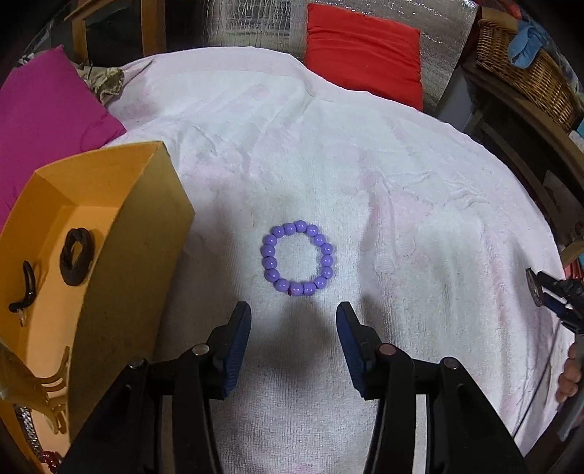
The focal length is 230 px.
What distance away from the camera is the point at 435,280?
0.152 meters

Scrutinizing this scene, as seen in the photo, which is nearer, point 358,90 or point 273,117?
point 273,117

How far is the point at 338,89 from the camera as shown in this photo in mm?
386

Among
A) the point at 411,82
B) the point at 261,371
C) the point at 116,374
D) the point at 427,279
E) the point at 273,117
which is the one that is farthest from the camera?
the point at 411,82

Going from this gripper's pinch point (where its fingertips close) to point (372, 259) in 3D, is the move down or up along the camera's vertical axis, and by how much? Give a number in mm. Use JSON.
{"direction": "up", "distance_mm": 27}

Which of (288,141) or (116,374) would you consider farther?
(288,141)

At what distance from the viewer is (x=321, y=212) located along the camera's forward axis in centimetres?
17.9

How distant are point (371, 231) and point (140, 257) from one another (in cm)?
15.9

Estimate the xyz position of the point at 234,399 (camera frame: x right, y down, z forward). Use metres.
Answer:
(-0.031, 0.083, 0.101)

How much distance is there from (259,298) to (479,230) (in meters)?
0.250

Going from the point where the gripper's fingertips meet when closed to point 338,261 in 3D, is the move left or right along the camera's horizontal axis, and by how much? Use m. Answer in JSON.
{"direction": "right", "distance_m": 0.035}

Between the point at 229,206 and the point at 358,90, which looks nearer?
the point at 229,206

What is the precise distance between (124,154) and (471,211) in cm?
33.7

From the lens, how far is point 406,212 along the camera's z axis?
0.185 m

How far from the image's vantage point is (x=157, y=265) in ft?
0.340

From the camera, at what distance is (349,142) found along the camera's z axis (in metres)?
0.246

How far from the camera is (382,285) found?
0.149 metres

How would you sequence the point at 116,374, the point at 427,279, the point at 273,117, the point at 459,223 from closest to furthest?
the point at 116,374 → the point at 427,279 → the point at 459,223 → the point at 273,117

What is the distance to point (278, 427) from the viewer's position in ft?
0.310

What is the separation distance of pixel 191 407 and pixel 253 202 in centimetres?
15.3

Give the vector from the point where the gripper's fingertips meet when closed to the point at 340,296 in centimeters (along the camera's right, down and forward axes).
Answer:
(3.4, -0.3, 1.6)

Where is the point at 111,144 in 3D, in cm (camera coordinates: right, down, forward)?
(-27.9, -16.4, 23.7)

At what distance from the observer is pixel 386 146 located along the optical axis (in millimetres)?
256

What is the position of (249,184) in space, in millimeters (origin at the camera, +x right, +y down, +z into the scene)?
(-35, -55, 185)

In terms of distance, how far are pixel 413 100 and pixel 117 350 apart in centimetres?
82.1

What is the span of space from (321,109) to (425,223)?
24.2cm

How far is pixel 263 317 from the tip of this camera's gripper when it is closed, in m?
0.018
